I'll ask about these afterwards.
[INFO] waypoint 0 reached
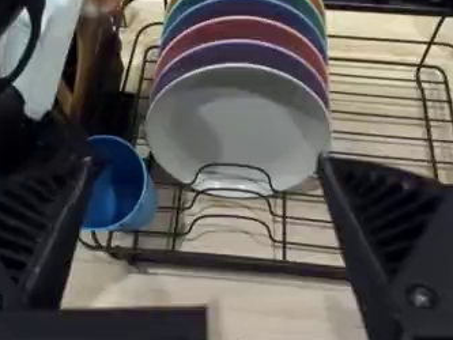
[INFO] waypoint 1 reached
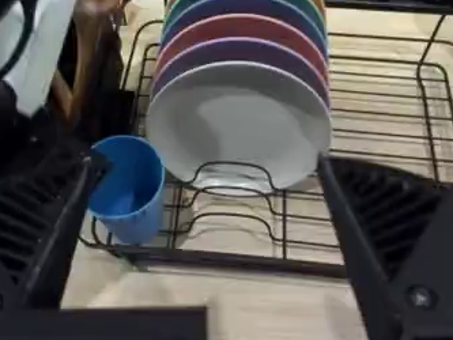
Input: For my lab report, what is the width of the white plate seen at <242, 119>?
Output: ~0.172 m
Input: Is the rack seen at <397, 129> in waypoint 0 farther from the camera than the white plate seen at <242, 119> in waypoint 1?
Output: yes
